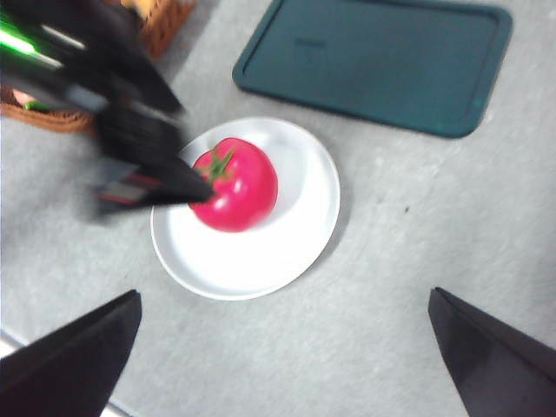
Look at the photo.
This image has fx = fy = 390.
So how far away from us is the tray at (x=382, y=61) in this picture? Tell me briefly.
The camera is 41.0 cm from the tray at (x=382, y=61).

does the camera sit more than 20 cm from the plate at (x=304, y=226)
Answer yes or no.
yes

